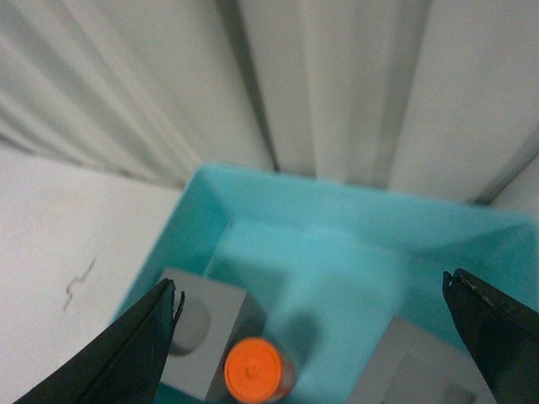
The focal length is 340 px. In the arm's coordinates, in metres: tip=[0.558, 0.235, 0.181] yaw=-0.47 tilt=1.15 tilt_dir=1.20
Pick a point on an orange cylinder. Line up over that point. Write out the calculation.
Orange cylinder: pixel (258, 374)
Where the gripper would land: (332, 389)
Gap right in the image ≈ -0.051 m
Gap up in the image ≈ 0.001 m
Image right, in the arm's axes = (cos(yaw), sin(yaw)) = (cos(-0.47), sin(-0.47)) = (0.892, -0.453)
Image up, in the arm's axes = (-sin(yaw), cos(yaw)) = (0.453, 0.892)
Move = gap right · image right + gap up · image up = -0.051 · (0.892, -0.453) + 0.001 · (0.453, 0.892) = (-0.045, 0.024) m
Target = tip + move = (0.558, 0.235) + (-0.045, 0.024) = (0.513, 0.259) m
Length of the move = √((-0.045)² + 0.024²) = 0.051 m
Lined up to begin with (within 0.02 m)? 0.051 ≥ 0.02, so no
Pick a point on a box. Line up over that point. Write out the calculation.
Box: pixel (335, 258)
Where the gripper would land: (332, 389)
Gap right in the image ≈ 0.014 m
Gap up in the image ≈ 0.127 m
Image right, in the arm's axes = (cos(yaw), sin(yaw)) = (cos(-0.47), sin(-0.47)) = (0.892, -0.453)
Image up, in the arm's axes = (-sin(yaw), cos(yaw)) = (0.453, 0.892)
Move = gap right · image right + gap up · image up = 0.014 · (0.892, -0.453) + 0.127 · (0.453, 0.892) = (0.070, 0.107) m
Target = tip + move = (0.558, 0.235) + (0.070, 0.107) = (0.628, 0.342) m
Length of the move = √(0.070² + 0.107²) = 0.128 m
Lined up to begin with (within 0.02 m)? 0.128 ≥ 0.02, so no
